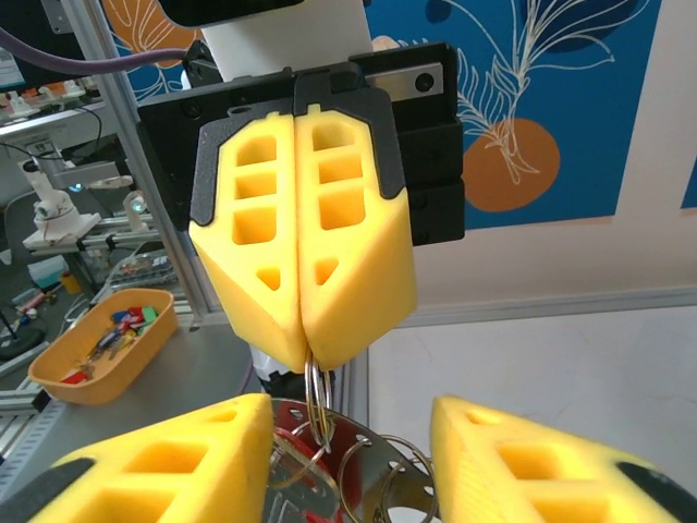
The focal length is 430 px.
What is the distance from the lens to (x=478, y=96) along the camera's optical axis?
2.109 ft

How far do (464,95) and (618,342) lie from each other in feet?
1.494

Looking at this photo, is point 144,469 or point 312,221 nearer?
point 144,469

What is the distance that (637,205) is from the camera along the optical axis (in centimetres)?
73.4

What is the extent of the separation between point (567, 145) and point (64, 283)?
9.457 feet

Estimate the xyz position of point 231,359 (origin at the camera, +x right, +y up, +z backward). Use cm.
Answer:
(-20.2, -17.1, -75.1)

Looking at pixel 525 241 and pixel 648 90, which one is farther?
pixel 525 241

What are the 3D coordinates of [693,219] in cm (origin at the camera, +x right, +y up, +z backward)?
(61.0, 7.4, -74.6)

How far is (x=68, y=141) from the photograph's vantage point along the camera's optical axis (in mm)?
796

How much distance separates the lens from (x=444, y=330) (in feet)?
2.452

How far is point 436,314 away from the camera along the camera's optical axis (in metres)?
0.816

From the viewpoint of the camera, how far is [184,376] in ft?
2.396

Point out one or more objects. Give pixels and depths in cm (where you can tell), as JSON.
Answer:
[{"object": "orange tray", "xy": [104, 376], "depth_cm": 67.0}, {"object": "keyring", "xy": [317, 385]}]

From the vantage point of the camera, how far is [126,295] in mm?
870

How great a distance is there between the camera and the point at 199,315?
86.9cm

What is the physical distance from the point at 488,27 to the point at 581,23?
126mm

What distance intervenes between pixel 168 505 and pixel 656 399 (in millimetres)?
701

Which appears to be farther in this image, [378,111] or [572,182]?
[572,182]
